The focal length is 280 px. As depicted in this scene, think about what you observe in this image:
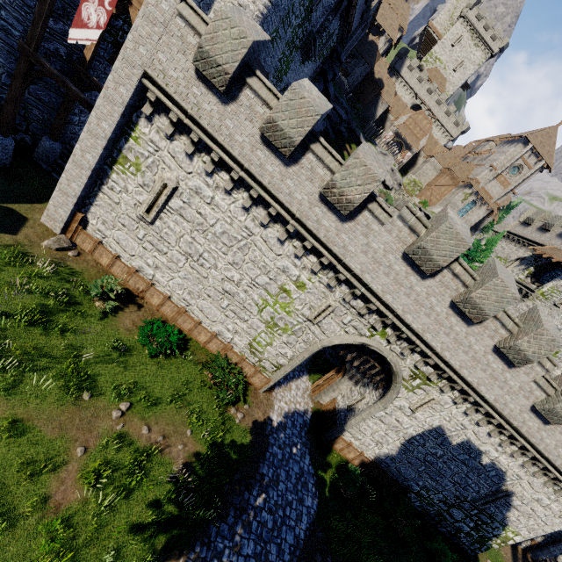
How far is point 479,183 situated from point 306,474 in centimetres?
5099

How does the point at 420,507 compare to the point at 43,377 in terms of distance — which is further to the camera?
the point at 420,507

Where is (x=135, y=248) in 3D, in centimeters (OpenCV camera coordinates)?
(-686, -151, 1327)

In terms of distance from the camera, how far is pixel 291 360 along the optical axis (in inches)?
575

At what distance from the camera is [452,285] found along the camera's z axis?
448 inches

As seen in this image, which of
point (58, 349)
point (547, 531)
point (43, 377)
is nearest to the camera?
point (43, 377)

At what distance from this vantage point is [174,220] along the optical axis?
40.9 ft

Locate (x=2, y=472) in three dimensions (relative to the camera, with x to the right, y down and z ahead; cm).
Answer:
(-710, 489, 716)

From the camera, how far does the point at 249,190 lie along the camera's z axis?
37.7 feet

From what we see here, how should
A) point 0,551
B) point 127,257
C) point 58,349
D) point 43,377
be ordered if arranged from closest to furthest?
point 0,551 → point 43,377 → point 58,349 → point 127,257

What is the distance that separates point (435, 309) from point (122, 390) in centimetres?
1290

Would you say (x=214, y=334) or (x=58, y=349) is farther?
(x=214, y=334)

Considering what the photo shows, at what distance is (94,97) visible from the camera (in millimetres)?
15781

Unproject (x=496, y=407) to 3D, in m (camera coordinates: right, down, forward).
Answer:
(10.29, 6.06, 13.41)

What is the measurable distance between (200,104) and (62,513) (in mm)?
13023

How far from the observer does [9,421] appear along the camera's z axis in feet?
25.8

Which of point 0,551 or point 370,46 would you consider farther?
point 370,46

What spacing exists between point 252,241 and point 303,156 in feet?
13.3

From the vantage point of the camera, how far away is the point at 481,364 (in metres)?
12.6

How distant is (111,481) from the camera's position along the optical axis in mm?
8531

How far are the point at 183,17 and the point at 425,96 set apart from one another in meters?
66.8

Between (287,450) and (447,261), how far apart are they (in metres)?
11.5

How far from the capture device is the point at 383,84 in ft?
146
